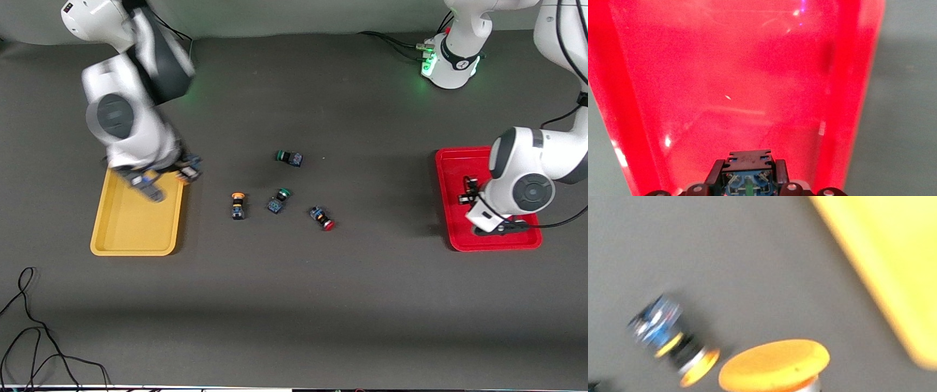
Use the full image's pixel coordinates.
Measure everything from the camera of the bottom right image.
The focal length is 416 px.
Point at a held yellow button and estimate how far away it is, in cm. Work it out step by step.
Position in the image: (775, 368)
Edges: (720, 386), (829, 353)
Size in pixels = √((829 - 720)² + (386 - 353)²) = 114 px
True size ≈ 4.0 cm
Depth = focal length · true size / size in pixels = 416 · 4.0 / 114 = 14.6 cm
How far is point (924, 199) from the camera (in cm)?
39.2
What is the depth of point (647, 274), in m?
0.38
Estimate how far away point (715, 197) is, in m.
0.37
